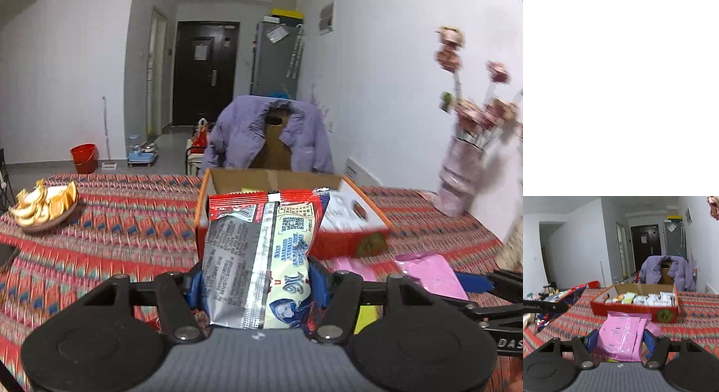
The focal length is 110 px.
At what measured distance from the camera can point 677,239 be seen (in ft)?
7.722

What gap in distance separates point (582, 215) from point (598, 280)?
206.8 centimetres

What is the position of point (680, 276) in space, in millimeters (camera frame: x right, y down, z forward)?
(604, -190, 1038)

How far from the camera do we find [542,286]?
2.333 metres

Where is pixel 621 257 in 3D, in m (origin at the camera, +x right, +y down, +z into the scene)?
(0.022, -1.240, 3.681)

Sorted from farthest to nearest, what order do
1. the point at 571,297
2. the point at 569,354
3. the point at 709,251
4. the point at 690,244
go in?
1. the point at 690,244
2. the point at 709,251
3. the point at 569,354
4. the point at 571,297

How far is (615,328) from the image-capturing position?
13.3 cm

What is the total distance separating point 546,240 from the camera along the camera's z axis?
3277mm

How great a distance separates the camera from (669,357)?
8.56 inches

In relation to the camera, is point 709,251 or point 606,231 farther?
point 606,231

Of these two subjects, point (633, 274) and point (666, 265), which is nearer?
point (666, 265)

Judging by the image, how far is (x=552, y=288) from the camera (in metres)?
2.121

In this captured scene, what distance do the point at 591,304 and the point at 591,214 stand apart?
3067 millimetres

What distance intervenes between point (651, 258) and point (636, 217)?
3881 mm

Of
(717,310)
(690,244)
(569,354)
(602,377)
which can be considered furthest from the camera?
(690,244)

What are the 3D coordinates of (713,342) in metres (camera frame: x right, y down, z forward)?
(0.268, 0.130, 0.216)

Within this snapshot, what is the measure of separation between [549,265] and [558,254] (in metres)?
0.756

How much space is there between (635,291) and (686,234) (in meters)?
2.603

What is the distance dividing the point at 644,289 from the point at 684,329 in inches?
11.97

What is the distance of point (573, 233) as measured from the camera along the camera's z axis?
2.831 metres

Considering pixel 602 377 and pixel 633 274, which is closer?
pixel 602 377

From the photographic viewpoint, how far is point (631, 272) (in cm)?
458.9

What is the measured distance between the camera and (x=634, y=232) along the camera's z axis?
4.224 metres
